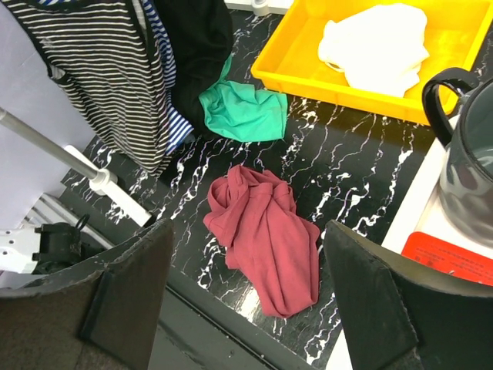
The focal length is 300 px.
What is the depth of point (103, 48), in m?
0.501
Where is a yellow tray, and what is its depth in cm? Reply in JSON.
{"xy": [288, 65], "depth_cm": 66.6}
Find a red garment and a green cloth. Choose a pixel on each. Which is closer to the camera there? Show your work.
Red garment: at (252, 220), depth ≈ 48.1 cm
Green cloth: at (242, 113), depth ≈ 62.7 cm
Depths: 48.1 < 62.7
Closer: red garment
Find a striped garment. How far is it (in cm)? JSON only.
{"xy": [93, 48], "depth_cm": 51.0}
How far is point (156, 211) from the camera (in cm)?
62.8
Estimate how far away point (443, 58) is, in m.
0.546
